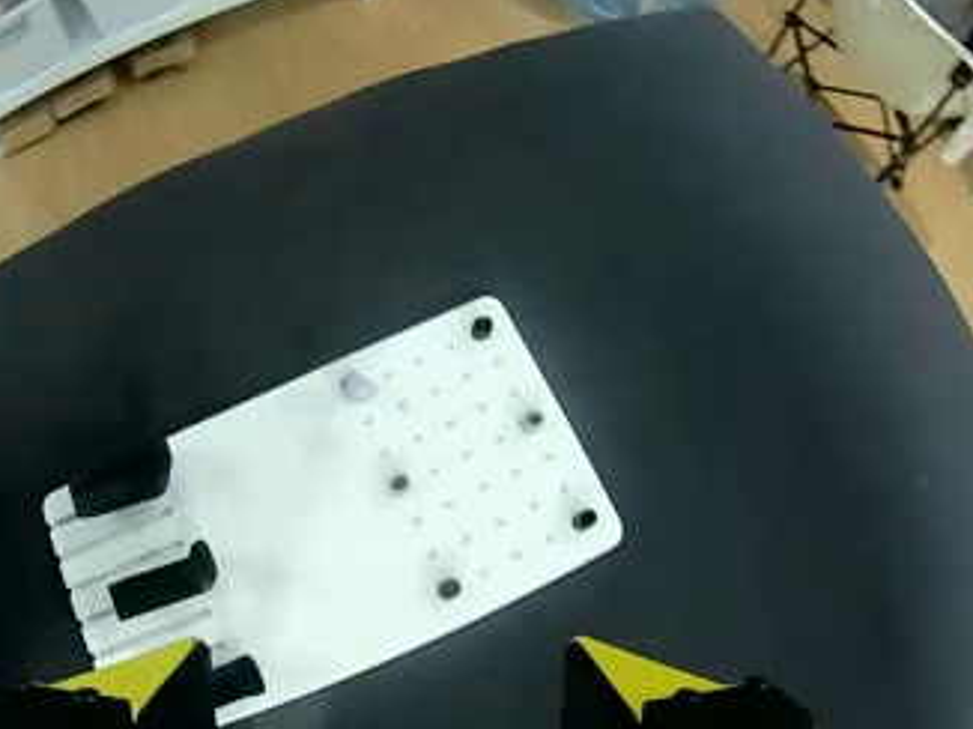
Tell me if the white board is wider than 10 centimeters. (Y/N) Y.
